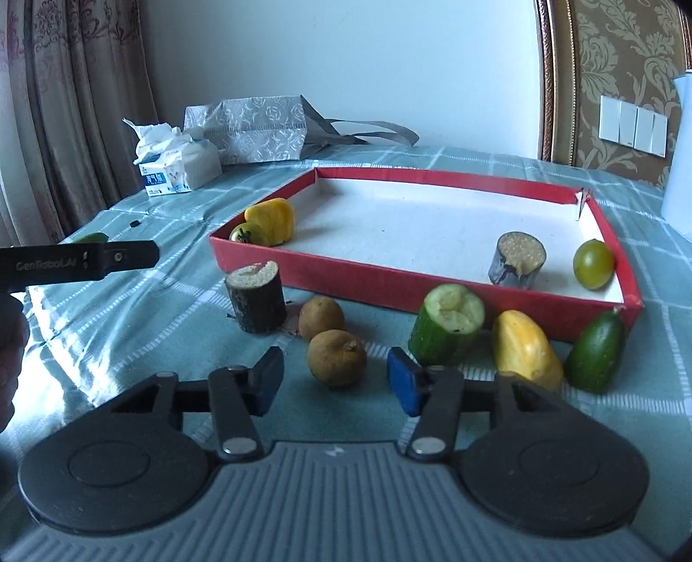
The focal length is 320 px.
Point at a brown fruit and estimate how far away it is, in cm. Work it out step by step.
Pixel: (337, 359)
Edges: (307, 363), (365, 353)
Span in the image = sqrt((365 - 307)^2 + (363 - 353)^2) = 59 px
Physical span: about 3.0 cm
Depth = focal length * physical span / span in the image = 320 * 3.0 / 59 = 16.3 cm
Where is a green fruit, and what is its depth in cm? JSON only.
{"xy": [592, 363], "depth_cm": 11.9}
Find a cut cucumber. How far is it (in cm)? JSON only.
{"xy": [450, 319], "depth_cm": 14.7}
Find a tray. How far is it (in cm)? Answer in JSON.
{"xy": [378, 237], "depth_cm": 28.0}
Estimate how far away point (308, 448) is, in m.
0.056
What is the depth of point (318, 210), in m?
0.343
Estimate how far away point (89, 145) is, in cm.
76.0
